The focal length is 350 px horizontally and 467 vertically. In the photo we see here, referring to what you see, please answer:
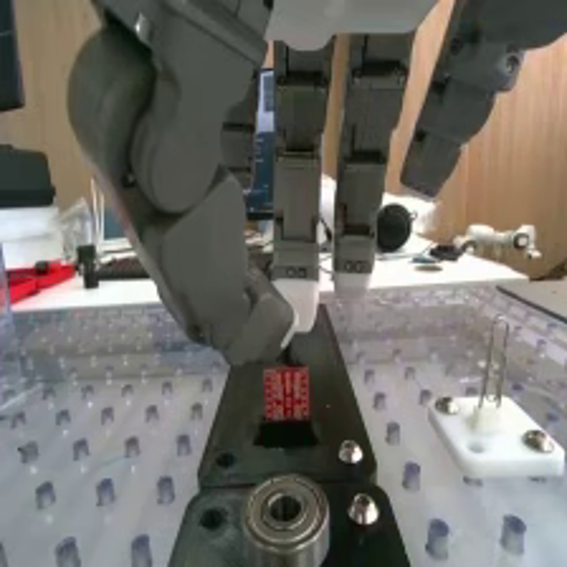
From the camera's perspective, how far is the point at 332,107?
255.4 centimetres

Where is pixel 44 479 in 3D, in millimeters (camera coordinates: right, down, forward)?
(-104, 64, 147)

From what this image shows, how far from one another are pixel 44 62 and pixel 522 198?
3.73m

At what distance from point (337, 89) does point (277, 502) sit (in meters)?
2.70

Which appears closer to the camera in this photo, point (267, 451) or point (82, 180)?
point (267, 451)

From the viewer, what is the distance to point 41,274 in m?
0.84

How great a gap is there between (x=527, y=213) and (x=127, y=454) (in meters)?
3.21

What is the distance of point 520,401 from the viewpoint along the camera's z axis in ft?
0.58

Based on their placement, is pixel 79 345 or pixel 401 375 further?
pixel 79 345

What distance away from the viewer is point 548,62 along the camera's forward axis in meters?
2.51

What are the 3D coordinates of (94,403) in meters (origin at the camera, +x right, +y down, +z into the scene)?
(-0.111, 0.053, 0.200)

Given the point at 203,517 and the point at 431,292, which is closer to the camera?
the point at 203,517

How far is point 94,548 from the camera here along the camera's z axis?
11.7 cm

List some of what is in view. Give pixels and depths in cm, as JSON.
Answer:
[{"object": "black fixture", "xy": [337, 403], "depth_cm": 16.9}]

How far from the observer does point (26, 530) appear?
12.5 centimetres

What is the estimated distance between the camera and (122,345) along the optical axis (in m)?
0.28

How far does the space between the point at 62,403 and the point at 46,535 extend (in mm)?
93

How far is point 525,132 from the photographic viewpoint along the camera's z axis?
2579mm
